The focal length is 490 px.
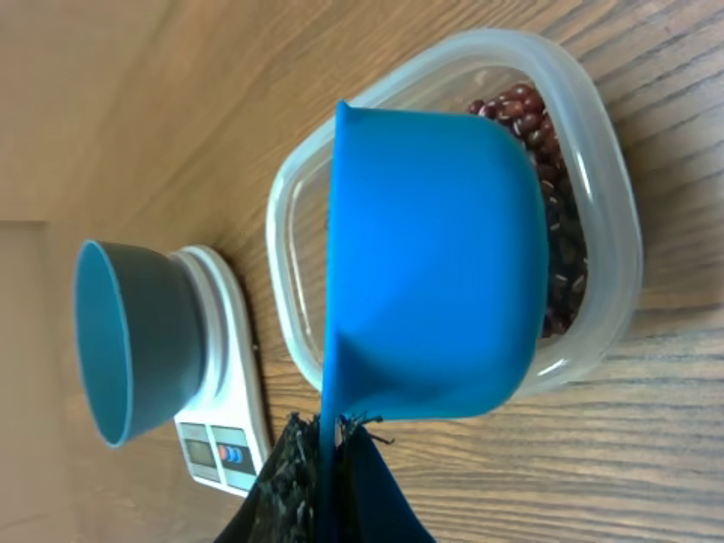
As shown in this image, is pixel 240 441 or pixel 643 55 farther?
pixel 240 441

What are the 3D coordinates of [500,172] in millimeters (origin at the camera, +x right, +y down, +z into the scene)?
(30, -22, 108)

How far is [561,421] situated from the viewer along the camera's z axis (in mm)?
214

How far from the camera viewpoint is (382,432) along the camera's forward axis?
11.64 inches

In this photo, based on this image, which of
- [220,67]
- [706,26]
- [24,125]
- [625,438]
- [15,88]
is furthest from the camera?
[24,125]

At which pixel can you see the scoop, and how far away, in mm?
(435, 287), 99 mm

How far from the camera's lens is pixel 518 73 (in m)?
0.159

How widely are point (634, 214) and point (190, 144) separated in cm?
43.1

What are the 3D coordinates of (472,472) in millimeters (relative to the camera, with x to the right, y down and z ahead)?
(56, 102, 250)

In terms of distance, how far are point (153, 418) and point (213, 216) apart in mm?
184

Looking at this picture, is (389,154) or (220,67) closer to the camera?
(389,154)

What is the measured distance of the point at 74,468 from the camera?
37.79 inches

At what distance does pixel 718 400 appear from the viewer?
17.3 cm

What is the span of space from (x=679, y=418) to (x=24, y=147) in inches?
33.36

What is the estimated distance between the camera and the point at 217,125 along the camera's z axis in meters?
0.427

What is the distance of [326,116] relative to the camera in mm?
317

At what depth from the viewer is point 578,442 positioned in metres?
0.210
